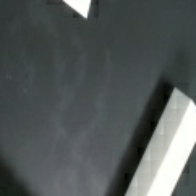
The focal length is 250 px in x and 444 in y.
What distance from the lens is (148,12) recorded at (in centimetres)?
24.3

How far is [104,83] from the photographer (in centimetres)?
24.1

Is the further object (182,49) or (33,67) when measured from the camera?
(182,49)

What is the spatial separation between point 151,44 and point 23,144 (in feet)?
0.431

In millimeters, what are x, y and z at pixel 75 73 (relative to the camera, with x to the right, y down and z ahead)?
(-21, -13, 233)

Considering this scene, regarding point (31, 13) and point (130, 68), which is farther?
point (130, 68)

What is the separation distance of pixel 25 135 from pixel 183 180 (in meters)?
0.170

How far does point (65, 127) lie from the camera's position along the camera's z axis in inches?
9.36

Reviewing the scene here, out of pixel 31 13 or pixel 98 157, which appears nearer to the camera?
pixel 31 13

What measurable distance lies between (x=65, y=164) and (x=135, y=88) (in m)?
0.079

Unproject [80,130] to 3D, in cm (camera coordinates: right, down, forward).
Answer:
(-1.7, 1.7, 24.2)

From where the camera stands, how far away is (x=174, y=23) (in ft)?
0.825

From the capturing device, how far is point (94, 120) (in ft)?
0.801

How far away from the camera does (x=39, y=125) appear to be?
0.759 feet

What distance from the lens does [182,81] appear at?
10.34 inches

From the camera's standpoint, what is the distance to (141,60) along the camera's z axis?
248 mm

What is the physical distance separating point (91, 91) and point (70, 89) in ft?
0.065
